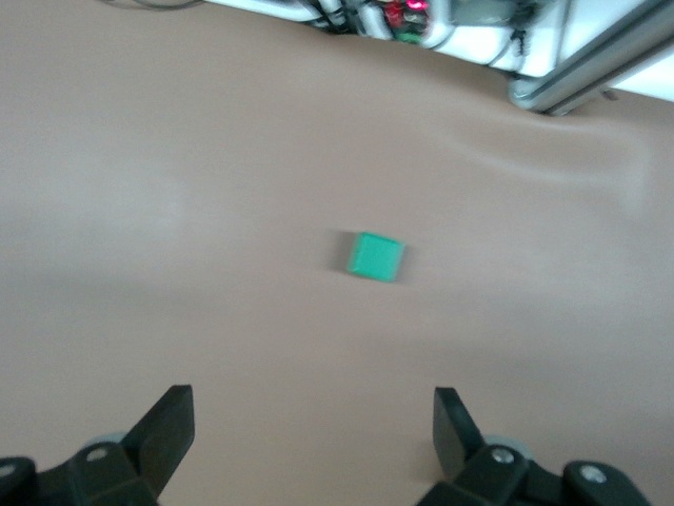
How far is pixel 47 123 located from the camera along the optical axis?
510 mm

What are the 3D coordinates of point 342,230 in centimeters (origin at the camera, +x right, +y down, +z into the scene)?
(0.3, -3.5, 52.5)

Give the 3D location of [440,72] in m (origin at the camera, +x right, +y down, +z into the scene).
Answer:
(0.130, -0.239, 0.524)

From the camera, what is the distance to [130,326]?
1.704 feet

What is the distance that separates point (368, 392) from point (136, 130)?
44.8 centimetres

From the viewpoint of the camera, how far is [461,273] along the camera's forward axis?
0.532 metres

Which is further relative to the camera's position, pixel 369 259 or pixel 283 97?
pixel 283 97

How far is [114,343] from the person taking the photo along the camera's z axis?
51.9 cm

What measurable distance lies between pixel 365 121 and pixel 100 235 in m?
0.368

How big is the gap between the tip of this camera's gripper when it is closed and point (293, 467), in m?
0.426

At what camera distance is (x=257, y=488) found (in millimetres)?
529

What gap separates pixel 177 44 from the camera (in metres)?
0.513

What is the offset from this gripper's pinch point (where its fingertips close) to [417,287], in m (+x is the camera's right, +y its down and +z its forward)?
(0.111, -0.024, 0.366)

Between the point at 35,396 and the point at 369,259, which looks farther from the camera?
the point at 35,396

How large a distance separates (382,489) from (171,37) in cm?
64.4

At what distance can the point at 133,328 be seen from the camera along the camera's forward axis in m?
0.519

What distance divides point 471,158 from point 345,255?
20.6 centimetres

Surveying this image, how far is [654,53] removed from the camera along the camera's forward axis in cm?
32.6

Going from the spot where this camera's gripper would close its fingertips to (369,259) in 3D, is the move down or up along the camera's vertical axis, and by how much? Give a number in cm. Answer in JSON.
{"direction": "up", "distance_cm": 5.9}

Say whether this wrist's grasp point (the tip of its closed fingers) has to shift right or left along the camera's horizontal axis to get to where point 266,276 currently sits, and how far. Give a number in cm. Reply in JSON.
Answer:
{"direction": "left", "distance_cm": 8.4}

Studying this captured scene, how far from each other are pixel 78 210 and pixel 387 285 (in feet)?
1.327

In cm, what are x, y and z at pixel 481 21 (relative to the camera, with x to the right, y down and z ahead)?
(16.5, -27.5, 47.2)

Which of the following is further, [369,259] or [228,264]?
[228,264]

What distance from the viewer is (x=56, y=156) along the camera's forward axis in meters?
0.511

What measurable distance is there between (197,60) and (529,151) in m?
0.443
